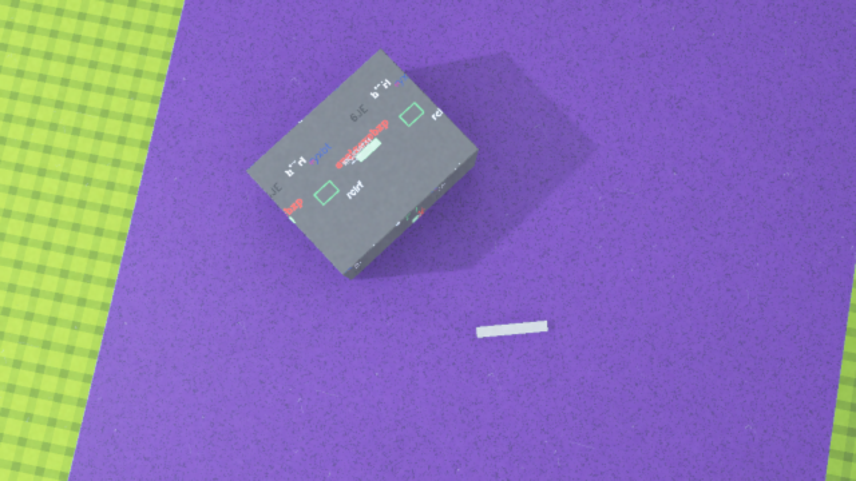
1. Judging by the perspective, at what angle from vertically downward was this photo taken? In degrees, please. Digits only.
6
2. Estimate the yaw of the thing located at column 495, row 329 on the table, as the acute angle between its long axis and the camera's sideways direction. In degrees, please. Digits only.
5
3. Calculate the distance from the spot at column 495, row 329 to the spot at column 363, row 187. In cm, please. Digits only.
16.8
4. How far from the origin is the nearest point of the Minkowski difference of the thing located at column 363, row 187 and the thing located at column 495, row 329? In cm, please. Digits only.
10.3
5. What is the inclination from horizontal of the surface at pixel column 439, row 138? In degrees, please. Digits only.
0
